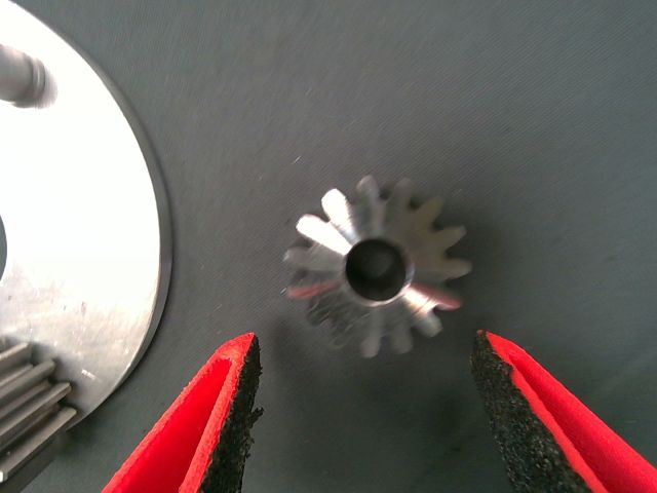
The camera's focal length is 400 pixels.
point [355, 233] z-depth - 8.8 cm
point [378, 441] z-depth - 12.3 cm
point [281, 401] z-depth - 12.2 cm
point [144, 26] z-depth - 10.6 cm
